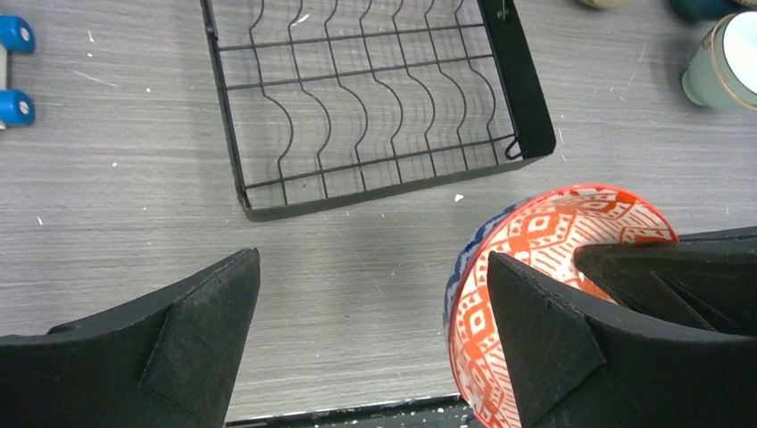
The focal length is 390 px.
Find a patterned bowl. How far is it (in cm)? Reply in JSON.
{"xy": [585, 214], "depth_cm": 18.3}
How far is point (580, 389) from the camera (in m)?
0.082
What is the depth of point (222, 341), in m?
0.115
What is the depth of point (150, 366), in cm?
7.9
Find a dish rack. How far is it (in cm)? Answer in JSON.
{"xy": [382, 97], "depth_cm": 39.4}
